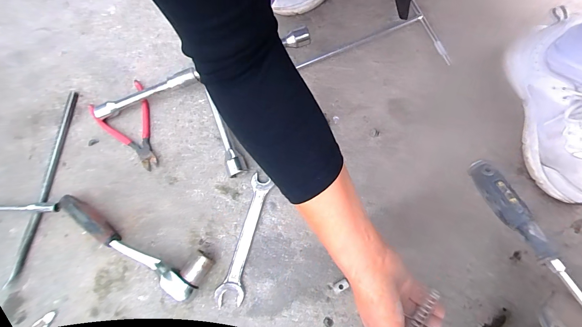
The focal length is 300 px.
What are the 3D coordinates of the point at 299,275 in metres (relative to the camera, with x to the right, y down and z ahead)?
(0.011, 0.158, 0.419)

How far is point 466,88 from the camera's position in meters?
0.462

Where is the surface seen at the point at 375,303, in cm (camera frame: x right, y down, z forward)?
(8.2, 13.5, 28.9)

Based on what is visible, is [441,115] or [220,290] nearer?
[220,290]

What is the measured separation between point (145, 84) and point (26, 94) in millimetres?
200

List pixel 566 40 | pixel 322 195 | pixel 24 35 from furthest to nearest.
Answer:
pixel 24 35, pixel 566 40, pixel 322 195

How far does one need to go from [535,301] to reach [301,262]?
32.0 cm

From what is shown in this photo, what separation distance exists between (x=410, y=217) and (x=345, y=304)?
0.499ft

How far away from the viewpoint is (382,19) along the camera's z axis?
48.9 centimetres

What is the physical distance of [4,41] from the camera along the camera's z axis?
0.515 m

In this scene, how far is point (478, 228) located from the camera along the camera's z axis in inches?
16.89

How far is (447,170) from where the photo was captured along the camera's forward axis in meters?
0.442

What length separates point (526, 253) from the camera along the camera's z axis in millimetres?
419

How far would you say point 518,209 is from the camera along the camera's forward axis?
0.290 meters

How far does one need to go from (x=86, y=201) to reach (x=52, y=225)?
0.063m

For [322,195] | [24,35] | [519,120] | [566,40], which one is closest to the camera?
[322,195]

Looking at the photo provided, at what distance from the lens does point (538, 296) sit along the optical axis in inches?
15.87

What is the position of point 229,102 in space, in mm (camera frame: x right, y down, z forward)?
(-53, -52, 256)

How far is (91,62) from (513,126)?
2.249 ft

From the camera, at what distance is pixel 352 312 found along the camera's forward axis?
0.408 m

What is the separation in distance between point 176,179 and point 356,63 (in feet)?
1.110

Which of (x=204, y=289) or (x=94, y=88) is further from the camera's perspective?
(x=94, y=88)
